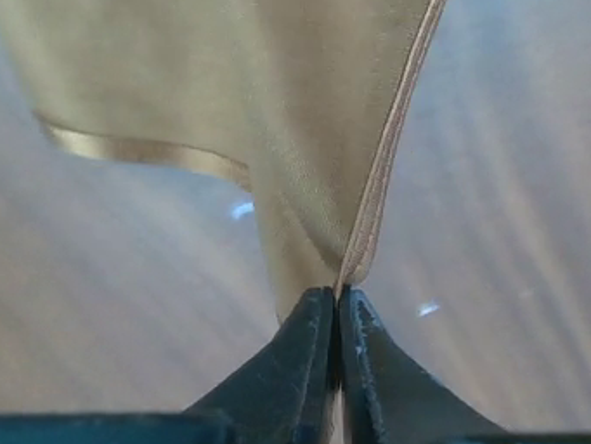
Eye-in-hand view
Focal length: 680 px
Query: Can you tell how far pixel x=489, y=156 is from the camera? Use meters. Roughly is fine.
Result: 0.25 meters.
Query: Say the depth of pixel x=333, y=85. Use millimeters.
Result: 220 millimeters.
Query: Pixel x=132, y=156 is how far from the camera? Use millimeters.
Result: 246 millimeters.
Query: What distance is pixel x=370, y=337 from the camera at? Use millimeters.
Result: 107 millimeters.
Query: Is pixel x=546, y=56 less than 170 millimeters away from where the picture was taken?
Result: Nope.
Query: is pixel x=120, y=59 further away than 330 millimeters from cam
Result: Nope.
